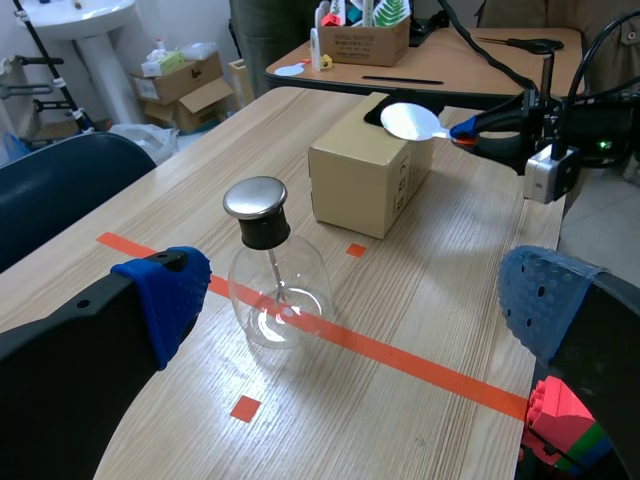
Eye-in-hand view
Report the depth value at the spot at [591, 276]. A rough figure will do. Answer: 8 centimeters
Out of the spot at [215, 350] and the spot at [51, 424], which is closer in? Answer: the spot at [51, 424]
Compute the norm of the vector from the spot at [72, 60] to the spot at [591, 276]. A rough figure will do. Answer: 267 centimeters
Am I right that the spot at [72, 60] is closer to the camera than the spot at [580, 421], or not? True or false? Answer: false
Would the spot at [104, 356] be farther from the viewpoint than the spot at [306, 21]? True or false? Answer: false
